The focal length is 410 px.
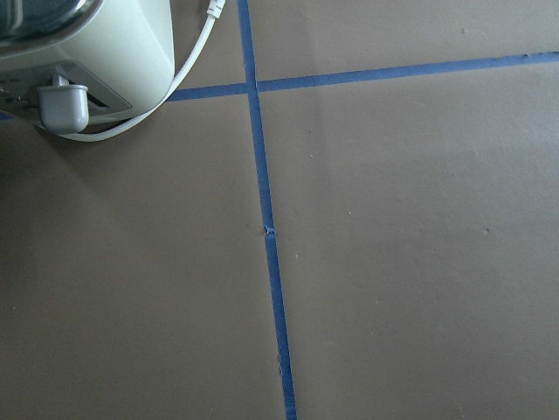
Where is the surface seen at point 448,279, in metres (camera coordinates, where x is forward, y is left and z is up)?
(0.380, -0.157, -0.063)

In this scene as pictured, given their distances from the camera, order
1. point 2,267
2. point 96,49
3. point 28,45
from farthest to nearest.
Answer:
point 2,267 > point 96,49 > point 28,45

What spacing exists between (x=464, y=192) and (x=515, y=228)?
6.1cm

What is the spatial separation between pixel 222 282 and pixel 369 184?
16.3 cm

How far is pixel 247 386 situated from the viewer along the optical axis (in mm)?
370

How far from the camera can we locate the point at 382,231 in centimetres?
37.7

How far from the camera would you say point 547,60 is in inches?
15.18

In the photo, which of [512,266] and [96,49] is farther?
[512,266]

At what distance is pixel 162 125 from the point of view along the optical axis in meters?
0.368

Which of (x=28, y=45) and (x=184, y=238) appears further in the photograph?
(x=184, y=238)

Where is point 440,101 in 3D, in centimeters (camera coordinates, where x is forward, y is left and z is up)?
(38.0, -15.0, 10.3)

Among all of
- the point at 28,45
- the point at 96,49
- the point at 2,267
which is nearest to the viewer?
the point at 28,45

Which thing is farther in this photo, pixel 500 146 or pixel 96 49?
pixel 500 146

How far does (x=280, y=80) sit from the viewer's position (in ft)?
1.223

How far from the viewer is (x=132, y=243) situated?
36.6 cm

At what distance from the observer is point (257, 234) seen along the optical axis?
372 mm

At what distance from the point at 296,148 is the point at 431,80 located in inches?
5.61

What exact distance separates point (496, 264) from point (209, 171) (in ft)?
0.925

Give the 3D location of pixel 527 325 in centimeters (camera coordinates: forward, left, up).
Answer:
(38.3, -23.4, -10.7)

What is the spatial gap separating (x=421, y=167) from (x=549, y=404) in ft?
0.842

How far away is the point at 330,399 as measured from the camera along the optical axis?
1.226ft

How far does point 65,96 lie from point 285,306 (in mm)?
243

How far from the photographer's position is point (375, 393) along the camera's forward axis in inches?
14.79
